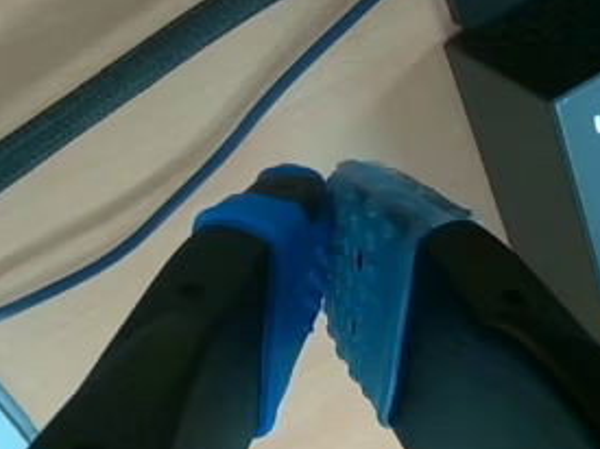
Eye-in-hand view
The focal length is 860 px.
the spot at (566,147) depth (from camera) (centimetres): 30.4
the spot at (234,120) depth value (centimetres): 33.9
the spot at (428,441) vs the spot at (548,212) farther: spot at (548,212)
farthest of the spot at (345,225) and the spot at (380,83): spot at (380,83)
lens-to-spot at (339,118) distance (centimetres): 35.6
estimated 3D distance, the spot at (339,118) to the spot at (548,212) (centimetres): 9.2
